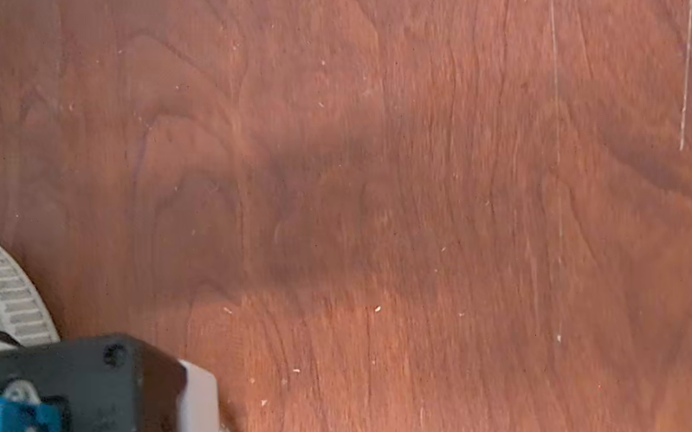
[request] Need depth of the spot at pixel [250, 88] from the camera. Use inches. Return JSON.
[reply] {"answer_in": 9.8}
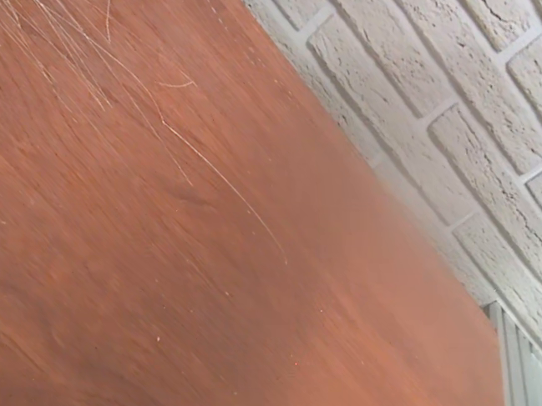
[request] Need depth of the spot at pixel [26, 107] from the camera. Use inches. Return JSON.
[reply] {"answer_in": 11.0}
